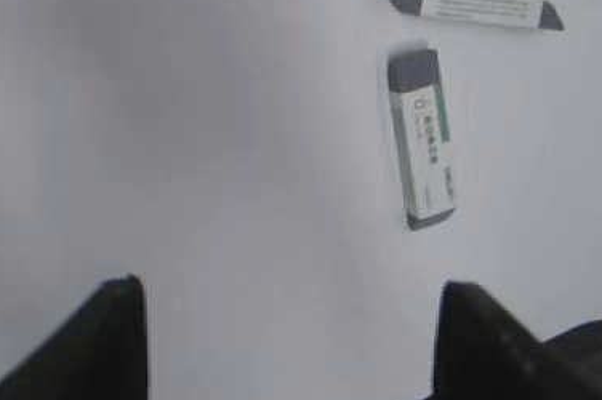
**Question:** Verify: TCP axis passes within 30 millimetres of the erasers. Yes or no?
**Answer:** No.

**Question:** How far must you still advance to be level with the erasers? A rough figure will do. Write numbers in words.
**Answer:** One hundred forty-three millimetres.

